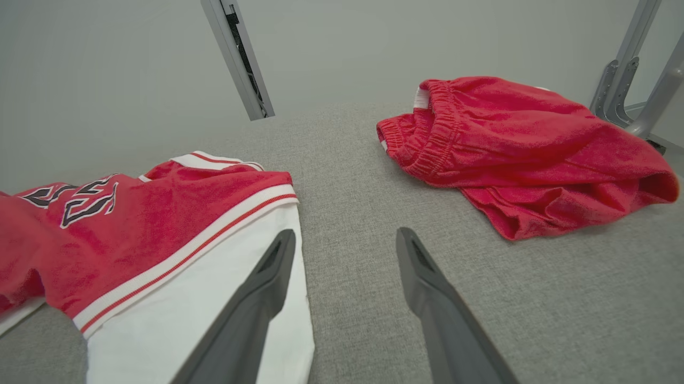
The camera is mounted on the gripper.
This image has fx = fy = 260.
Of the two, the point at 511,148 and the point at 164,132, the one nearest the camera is the point at 511,148.
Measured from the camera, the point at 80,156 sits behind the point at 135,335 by 19.8 inches.
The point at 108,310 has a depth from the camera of 6.1 inches.
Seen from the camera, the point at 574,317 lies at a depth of 5.1 inches.
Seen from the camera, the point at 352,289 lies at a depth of 6.0 inches.
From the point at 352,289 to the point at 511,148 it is 5.3 inches.
